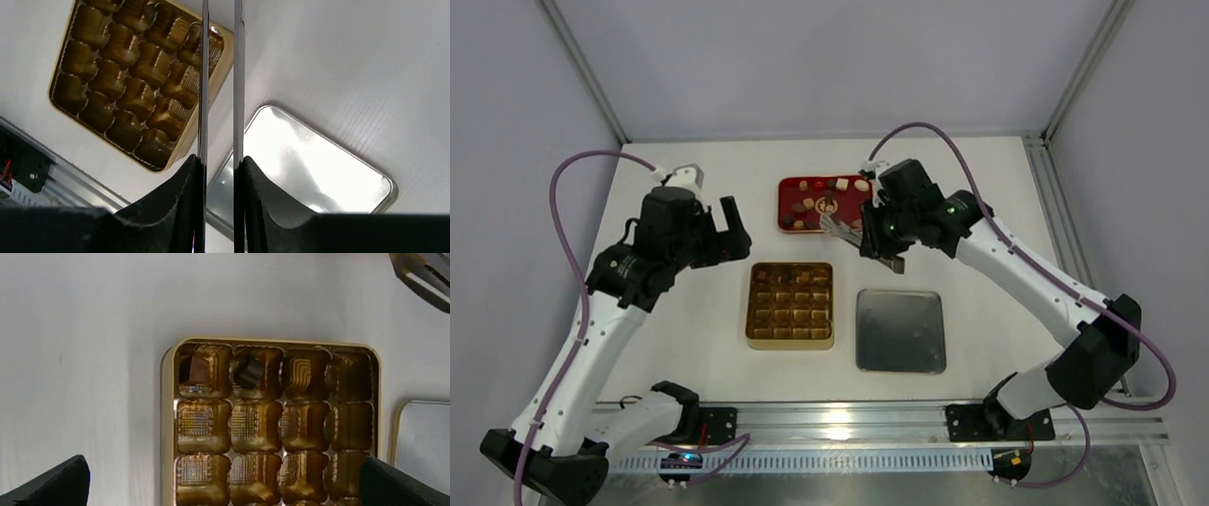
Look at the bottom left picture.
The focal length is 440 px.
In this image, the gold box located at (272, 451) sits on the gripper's right.
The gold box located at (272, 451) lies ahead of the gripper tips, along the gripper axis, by 0.143 meters.
